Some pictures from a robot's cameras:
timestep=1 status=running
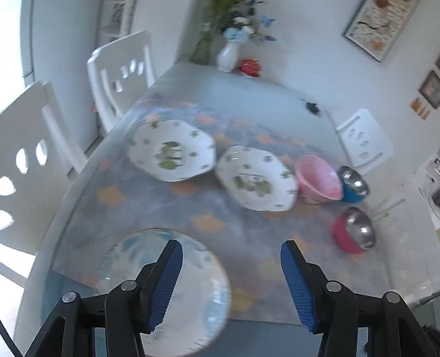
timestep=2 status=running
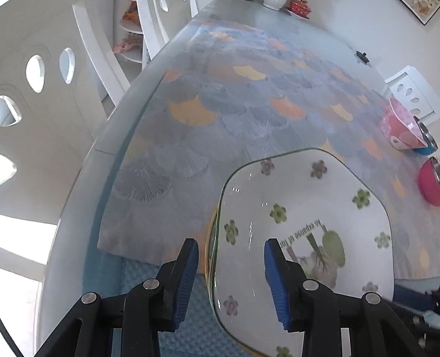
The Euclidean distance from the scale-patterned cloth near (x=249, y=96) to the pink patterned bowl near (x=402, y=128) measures 32.3 cm.
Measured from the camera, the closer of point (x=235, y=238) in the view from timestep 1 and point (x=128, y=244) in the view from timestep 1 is point (x=128, y=244) in the view from timestep 1.
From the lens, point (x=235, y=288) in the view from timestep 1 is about 31.3 cm away.
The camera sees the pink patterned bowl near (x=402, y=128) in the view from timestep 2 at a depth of 30.3 cm.
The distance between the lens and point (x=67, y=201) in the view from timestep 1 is 32.1 cm.
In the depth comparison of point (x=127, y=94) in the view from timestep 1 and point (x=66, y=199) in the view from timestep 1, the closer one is point (x=66, y=199) in the view from timestep 1.
